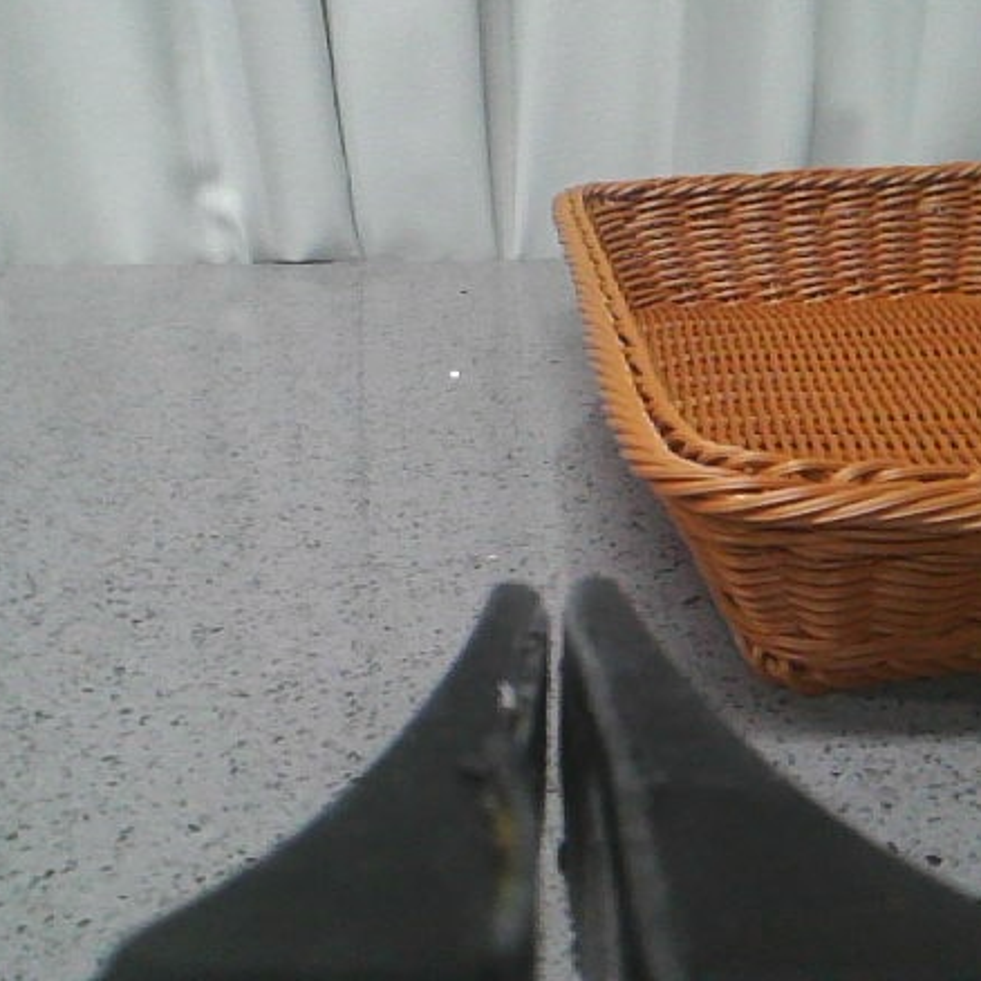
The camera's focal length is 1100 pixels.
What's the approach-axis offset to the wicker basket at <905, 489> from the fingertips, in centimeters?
9.6 cm along the approach axis.
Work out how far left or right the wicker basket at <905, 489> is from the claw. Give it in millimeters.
Roughly 71 mm to the right.
